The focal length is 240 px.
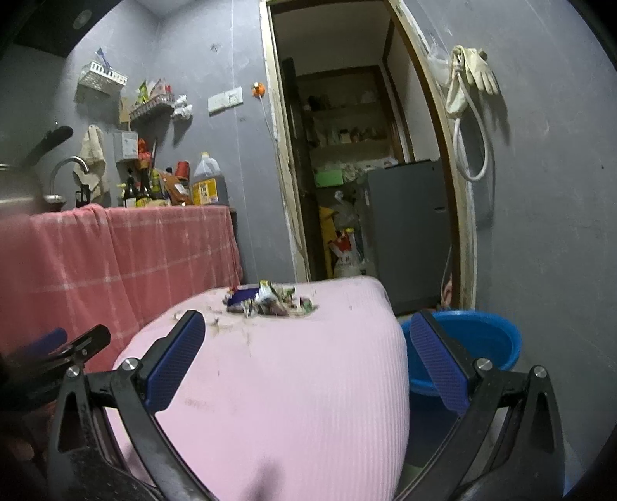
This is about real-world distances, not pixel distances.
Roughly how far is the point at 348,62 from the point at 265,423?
103.38 inches

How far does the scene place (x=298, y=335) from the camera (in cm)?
30.4

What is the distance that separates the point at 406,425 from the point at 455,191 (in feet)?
3.109

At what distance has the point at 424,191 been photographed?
3.863ft

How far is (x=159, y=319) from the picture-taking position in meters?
0.405

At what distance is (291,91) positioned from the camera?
1.602m

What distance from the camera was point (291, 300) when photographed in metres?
0.470

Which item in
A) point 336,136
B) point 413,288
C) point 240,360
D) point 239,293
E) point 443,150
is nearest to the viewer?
point 240,360

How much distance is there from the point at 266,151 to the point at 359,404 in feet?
3.004

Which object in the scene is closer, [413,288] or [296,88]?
[413,288]

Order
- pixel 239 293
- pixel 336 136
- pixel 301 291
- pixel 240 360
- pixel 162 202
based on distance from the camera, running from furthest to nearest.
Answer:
pixel 336 136 → pixel 162 202 → pixel 301 291 → pixel 239 293 → pixel 240 360

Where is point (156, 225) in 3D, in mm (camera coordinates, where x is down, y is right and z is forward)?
(-58, -361, 481)

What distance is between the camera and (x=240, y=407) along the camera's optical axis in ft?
0.605

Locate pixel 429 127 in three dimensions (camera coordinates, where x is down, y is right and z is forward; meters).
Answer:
(-0.808, 0.808, 1.272)

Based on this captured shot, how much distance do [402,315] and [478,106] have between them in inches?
46.72

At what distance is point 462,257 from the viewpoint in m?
0.870

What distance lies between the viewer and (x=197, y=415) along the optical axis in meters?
0.169

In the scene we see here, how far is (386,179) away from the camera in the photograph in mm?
1185

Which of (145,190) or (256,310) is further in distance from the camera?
(145,190)

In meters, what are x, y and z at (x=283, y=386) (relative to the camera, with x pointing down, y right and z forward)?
(0.139, -0.025, 0.214)

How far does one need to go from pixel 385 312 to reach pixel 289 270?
65.4cm

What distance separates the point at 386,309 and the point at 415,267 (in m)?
1.018

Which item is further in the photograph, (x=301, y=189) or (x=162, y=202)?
(x=301, y=189)
